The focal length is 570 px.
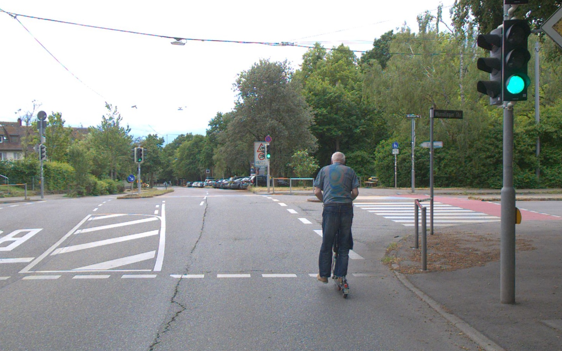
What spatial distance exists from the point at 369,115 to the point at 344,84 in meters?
10.3

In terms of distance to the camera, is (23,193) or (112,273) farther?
(23,193)

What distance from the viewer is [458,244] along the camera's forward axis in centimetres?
1177

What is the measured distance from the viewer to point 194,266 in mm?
9324

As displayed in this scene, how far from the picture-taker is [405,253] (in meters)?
10.9

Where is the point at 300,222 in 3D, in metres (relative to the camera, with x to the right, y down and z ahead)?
(0.58, 1.30, 16.59)

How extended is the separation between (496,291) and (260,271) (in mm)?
3495

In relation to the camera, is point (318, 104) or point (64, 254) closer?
point (64, 254)

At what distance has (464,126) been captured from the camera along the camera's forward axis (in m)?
36.8

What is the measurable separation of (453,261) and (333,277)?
3053 millimetres

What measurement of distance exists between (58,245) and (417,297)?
789cm

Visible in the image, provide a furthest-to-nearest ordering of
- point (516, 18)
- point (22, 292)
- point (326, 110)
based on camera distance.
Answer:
point (326, 110) > point (22, 292) > point (516, 18)

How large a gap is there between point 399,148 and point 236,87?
17.1 m

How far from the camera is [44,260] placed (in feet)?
32.8

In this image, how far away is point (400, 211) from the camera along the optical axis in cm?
2057

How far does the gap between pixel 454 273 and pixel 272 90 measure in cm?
3874

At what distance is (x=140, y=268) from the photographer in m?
9.11

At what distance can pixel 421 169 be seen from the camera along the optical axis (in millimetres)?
38363

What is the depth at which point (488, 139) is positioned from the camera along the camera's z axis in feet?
119

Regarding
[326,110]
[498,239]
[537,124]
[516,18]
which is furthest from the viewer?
[326,110]

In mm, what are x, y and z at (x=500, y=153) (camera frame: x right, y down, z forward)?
(14011, -1351, 36298)

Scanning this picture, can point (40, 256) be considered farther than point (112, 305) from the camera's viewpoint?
Yes

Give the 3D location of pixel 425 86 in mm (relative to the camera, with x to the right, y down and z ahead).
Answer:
(9484, -5581, 37280)
